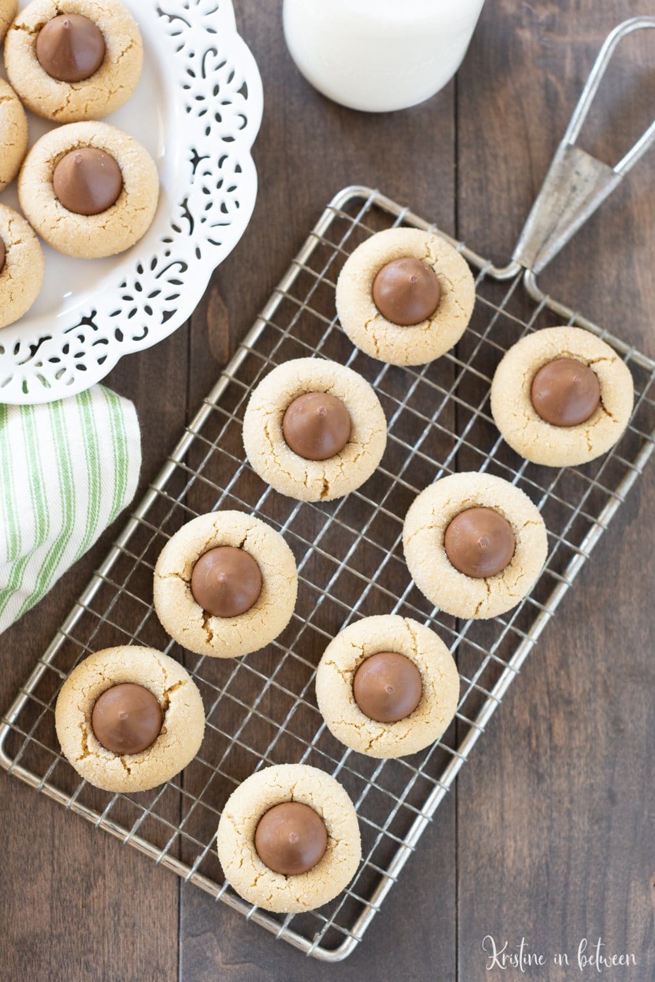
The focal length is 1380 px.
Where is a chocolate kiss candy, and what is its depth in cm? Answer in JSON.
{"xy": [387, 687], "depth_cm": 42.6}
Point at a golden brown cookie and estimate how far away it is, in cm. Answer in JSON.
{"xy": [245, 833], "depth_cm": 42.9}
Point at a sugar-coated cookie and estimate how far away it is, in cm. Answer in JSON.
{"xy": [122, 730], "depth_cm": 42.2}
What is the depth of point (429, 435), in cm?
46.6
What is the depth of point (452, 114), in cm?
47.5
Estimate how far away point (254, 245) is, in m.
0.466
